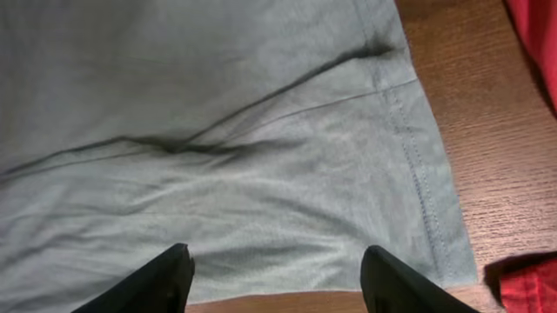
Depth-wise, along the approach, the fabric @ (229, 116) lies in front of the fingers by 0.113 m.
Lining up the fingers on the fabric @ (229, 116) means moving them 0.032 m left and 0.016 m up.
